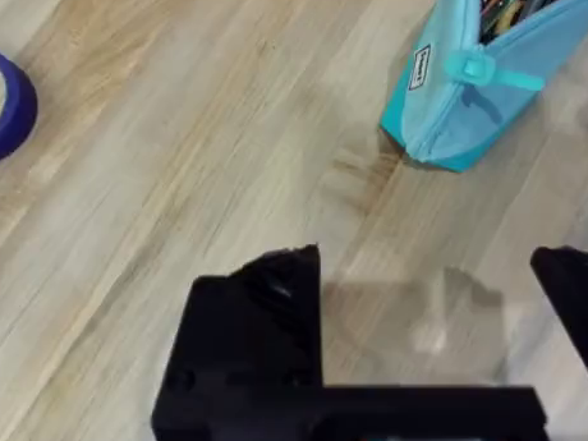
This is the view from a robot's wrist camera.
**Between the bag at pixel x=479, y=78 and the spot at pixel x=316, y=82, which is further from where the shot was taken?**
Comparing how far the spot at pixel x=316, y=82 and the bag at pixel x=479, y=78 are from the camera, the farther is the spot at pixel x=316, y=82.

**I'm trying to tell which is farther from the camera, the spot at pixel x=131, y=88 or the spot at pixel x=529, y=47.**
Out of the spot at pixel x=131, y=88 and the spot at pixel x=529, y=47, the one further from the camera is the spot at pixel x=131, y=88.

**What's the spatial distance between the spot at pixel x=472, y=27 and the bag at pixel x=479, y=78 in centimetres?**
From the spot at pixel x=472, y=27 to the bag at pixel x=479, y=78 it is 3.4 cm.

**the spot at pixel x=38, y=147 further from lens than the spot at pixel x=472, y=27
Yes or no?**
yes

**So how far away from us is the spot at pixel x=26, y=318 in this picture in centimetres?**
The z-distance from the camera to the spot at pixel x=26, y=318 is 35.9 cm.

